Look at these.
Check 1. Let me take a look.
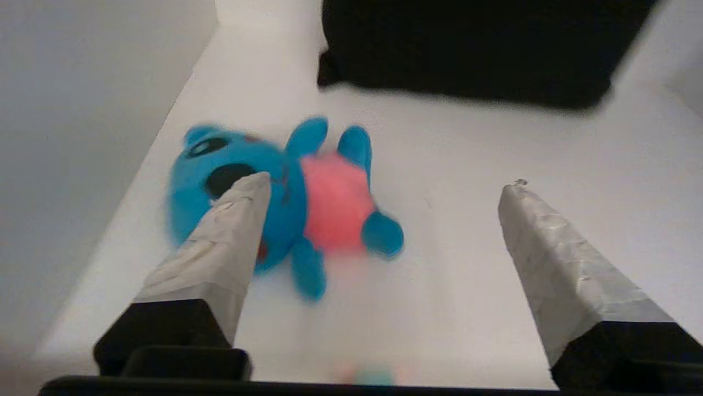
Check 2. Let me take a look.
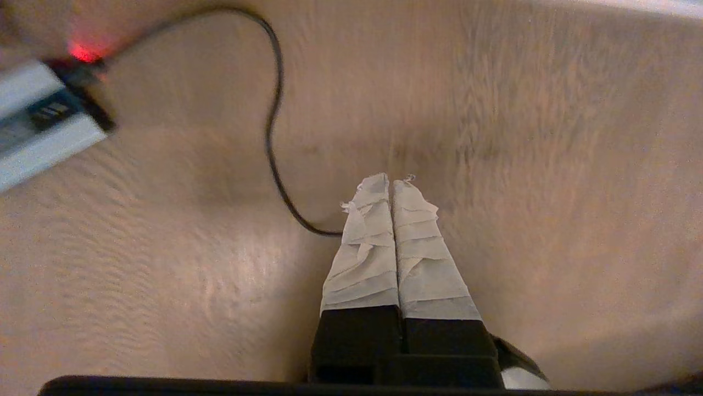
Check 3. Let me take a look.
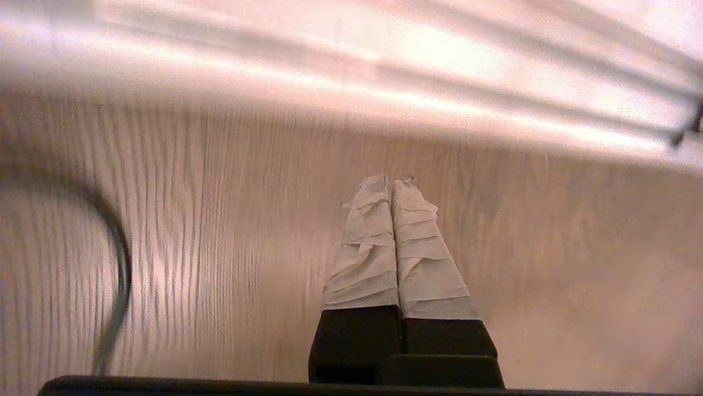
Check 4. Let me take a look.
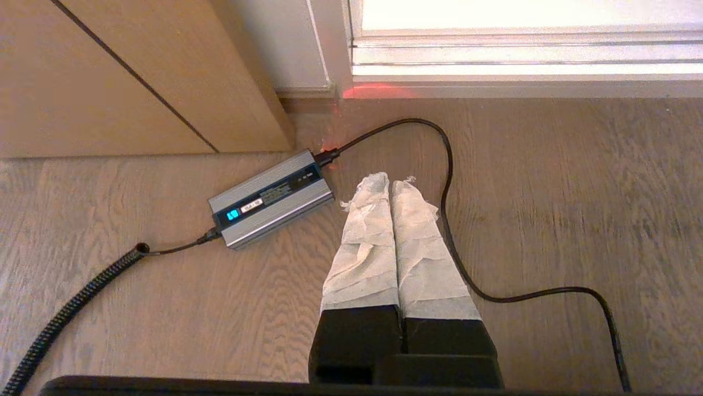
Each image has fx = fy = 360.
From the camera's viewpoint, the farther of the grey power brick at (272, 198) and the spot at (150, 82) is the grey power brick at (272, 198).
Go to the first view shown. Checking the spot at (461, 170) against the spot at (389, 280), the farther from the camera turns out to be the spot at (461, 170).
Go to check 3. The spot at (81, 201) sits twenty-five centimetres from the camera.
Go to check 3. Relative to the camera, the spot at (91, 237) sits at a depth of twenty-six centimetres.
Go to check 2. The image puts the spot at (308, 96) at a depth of fifty-seven centimetres.
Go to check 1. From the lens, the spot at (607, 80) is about fifty-four centimetres away.
